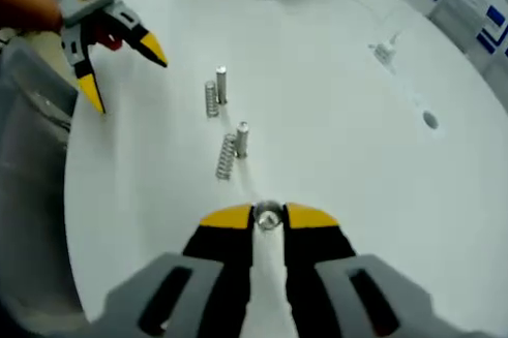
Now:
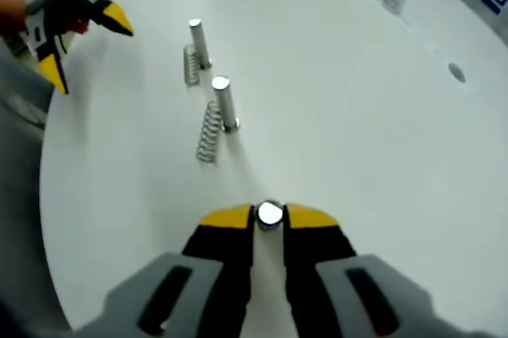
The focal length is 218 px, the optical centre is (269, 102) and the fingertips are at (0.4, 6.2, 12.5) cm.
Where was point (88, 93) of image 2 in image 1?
[116, 110]
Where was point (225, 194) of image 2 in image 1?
[231, 201]
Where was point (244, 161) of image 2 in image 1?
[251, 182]
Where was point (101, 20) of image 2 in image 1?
[137, 46]
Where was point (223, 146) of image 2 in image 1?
[235, 168]
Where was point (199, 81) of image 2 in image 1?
[218, 113]
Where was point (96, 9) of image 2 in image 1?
[134, 37]
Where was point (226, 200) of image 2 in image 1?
[228, 202]
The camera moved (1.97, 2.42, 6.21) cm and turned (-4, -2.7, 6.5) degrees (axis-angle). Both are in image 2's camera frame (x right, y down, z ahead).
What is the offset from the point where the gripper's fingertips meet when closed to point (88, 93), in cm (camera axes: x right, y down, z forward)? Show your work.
In image 1: (116, 110)
Lens distortion: too large to triangulate
Depth ≈ 20.3 cm
Right of the camera ≈ -22.6 cm
Down from the camera ≈ -1.2 cm
Offset = (right, down, depth) - fingertips = (-22.6, -1.2, 20.3) - (0.4, 6.2, 12.5) = (-23.0, -7.4, 7.8) cm
Between the fingers? no
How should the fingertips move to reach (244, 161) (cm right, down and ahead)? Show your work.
In image 1: (251, 182)
Lens distortion: small
Corrected for the turn = (251, 182) rotated by (4, 2.7, -6.5) degrees = (270, 166)
Parallax in x = 270 - 244 = 26 px
Pixels from centre = 270 - 269 = 1 px
Depth = (focal length × move right - pixels from centre × move ahead) / parallax = (218 × 1.97 - 1 × 6.21) / 26 = (429.46 - 6.21) / 26 = 423.25 / 26 = 16.3 cm
Right of the camera = (x - centre x) × depth / focal length = (244 - 269) × 16.3 / 218 = -1.9 cm
Down from the camera = (y - centre y) × depth / focal length = (161 - 102) × 16.3 / 218 = 4.4 cm
Offset = (right, down, depth) - fingertips = (-1.9, 4.4, 16.3) - (0.4, 6.2, 12.5) = (-2.3, -1.8, 3.8) cm
Between the fingers? no
